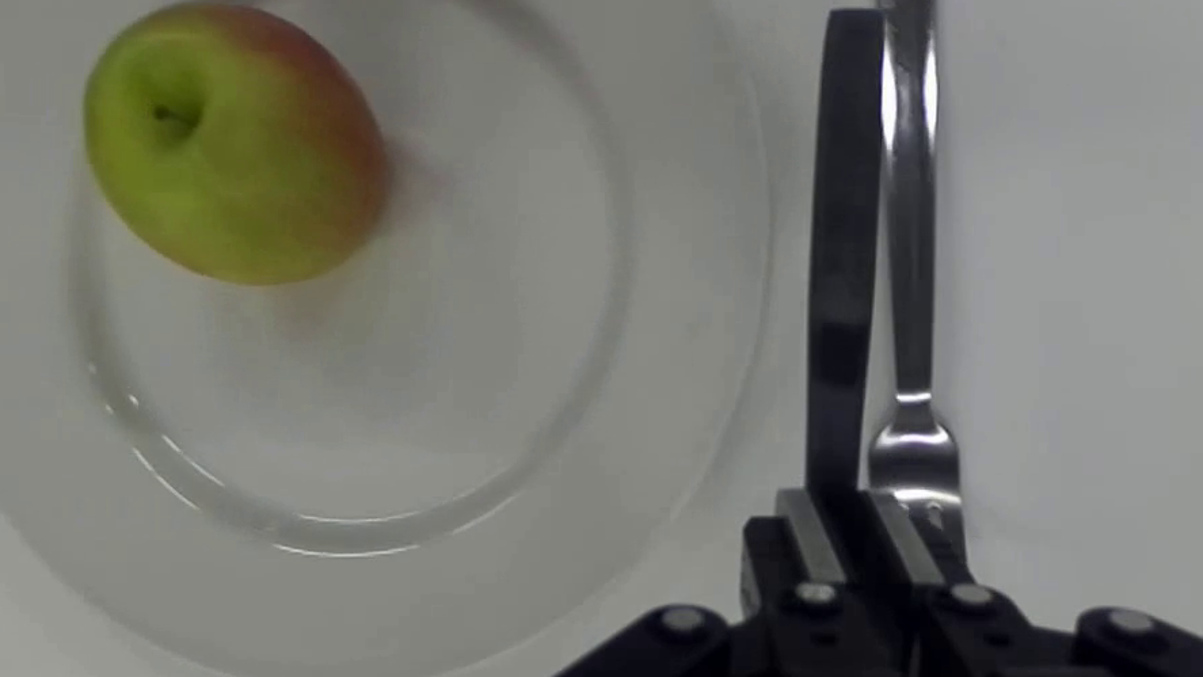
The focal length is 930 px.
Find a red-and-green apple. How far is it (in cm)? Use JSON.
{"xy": [232, 134], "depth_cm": 21.5}
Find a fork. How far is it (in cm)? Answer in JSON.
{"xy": [914, 451], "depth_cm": 26.1}
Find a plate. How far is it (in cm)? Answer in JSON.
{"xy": [341, 467], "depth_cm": 28.0}
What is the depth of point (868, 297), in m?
0.166
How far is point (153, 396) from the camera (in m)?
0.286
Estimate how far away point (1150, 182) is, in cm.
25.4
